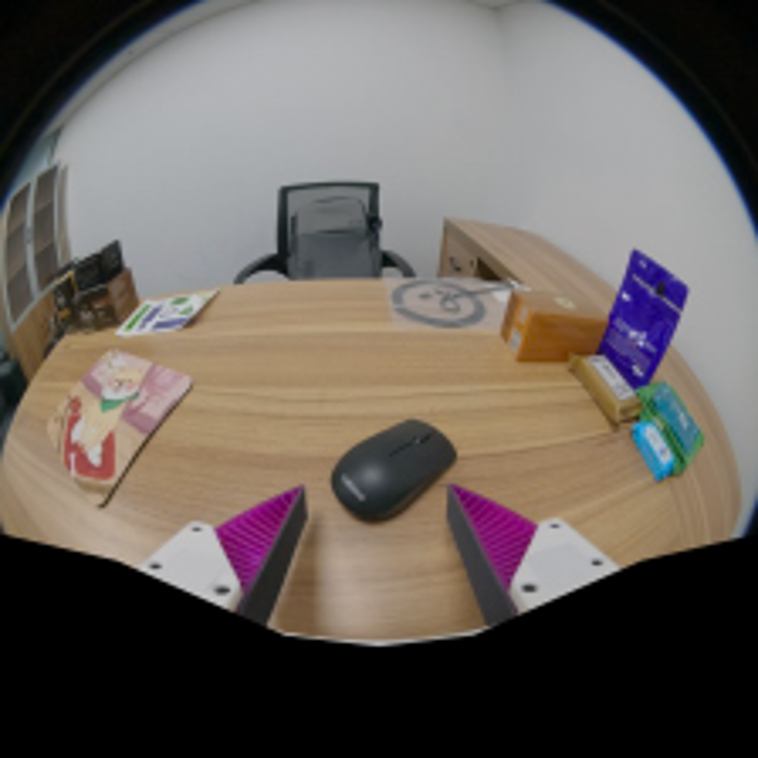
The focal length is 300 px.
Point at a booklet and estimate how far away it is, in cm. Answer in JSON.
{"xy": [140, 390], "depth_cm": 28.5}
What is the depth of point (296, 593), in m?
0.156
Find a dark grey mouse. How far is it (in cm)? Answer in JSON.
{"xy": [384, 472], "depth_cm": 20.6}
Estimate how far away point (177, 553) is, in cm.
7.0
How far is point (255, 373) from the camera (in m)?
0.324
